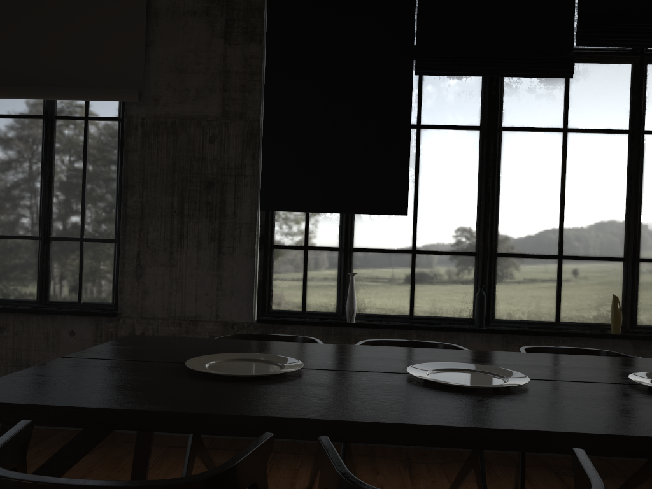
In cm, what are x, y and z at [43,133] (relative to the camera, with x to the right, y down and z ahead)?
(-241, -110, 482)

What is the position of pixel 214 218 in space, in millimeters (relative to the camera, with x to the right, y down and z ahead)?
(-922, -368, 4657)

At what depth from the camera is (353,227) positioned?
470cm

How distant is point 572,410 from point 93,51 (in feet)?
14.7

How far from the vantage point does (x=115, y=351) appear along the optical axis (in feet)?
9.41

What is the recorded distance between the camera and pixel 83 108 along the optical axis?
15.8 ft

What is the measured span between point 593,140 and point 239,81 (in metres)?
2.93

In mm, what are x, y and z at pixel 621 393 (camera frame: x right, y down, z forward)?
(1210, 538, 2314)

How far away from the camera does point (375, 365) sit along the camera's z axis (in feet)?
8.96

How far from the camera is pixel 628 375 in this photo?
8.95ft

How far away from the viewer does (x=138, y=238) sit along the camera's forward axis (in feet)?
15.4

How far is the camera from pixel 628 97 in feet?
15.0

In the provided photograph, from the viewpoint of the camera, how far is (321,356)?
2.94m

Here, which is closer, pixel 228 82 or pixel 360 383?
pixel 360 383

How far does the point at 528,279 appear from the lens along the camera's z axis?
4624 millimetres

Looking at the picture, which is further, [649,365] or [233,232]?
[233,232]

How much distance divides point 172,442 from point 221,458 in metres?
0.56

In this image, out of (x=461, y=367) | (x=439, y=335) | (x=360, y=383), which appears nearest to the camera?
(x=360, y=383)

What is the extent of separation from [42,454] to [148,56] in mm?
3216

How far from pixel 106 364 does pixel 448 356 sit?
5.71ft

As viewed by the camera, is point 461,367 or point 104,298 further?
point 104,298

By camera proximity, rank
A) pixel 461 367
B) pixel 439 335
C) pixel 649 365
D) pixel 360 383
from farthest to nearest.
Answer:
pixel 439 335, pixel 649 365, pixel 461 367, pixel 360 383

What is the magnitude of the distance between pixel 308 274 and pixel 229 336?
119 cm
